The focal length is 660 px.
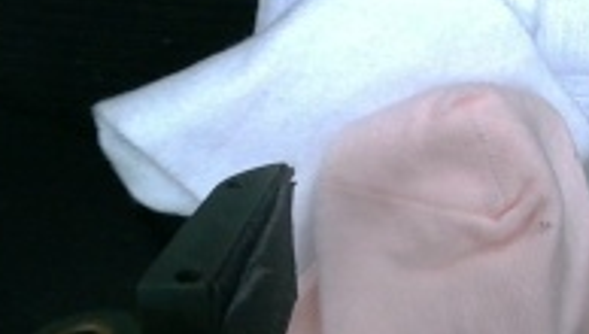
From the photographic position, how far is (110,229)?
15.2 centimetres

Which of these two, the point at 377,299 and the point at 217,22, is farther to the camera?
the point at 217,22

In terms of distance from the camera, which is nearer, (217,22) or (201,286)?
(201,286)

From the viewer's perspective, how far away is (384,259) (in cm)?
12.6

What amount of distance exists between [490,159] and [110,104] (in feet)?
0.260

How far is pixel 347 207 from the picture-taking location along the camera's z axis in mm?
130

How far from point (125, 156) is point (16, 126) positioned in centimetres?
2.5

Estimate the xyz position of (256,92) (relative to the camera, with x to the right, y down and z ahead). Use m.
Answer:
(-0.007, -0.016, 0.143)

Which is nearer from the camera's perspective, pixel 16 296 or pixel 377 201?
pixel 377 201

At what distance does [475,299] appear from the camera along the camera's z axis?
0.120 metres

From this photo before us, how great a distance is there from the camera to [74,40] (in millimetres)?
163

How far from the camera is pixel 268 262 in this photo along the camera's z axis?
0.286ft

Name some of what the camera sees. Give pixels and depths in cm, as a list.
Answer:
- white sock (429, 1): 14.5 cm
- pink sock (459, 320): 12.0 cm

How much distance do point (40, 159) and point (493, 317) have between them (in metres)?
0.101

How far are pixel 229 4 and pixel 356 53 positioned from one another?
0.133 feet

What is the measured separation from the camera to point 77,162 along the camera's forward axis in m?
0.152

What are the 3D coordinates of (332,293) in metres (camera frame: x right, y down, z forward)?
(0.008, 0.024, 0.129)

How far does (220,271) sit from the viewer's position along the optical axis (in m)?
0.074
